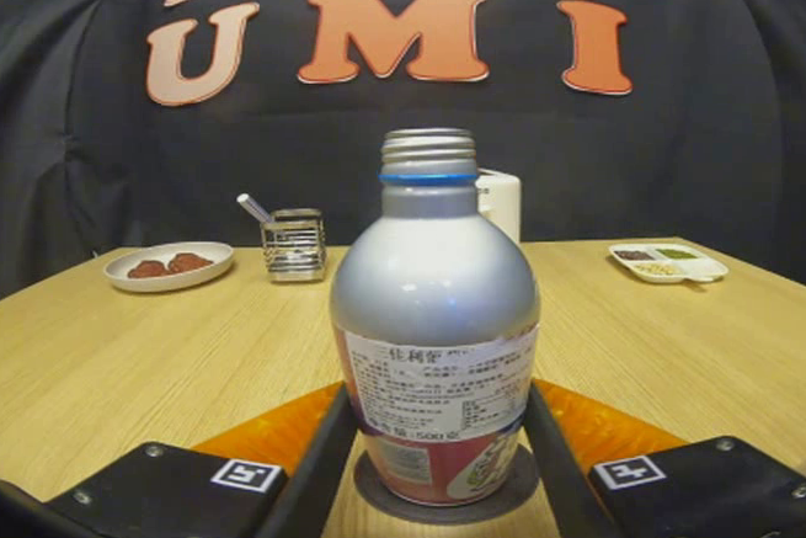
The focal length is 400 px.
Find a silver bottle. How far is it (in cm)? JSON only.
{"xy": [436, 285], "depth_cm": 9.8}
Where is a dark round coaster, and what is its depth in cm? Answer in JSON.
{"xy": [420, 512], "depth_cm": 13.7}
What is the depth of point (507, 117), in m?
0.70
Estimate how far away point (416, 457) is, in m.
0.11
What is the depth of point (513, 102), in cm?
68.5
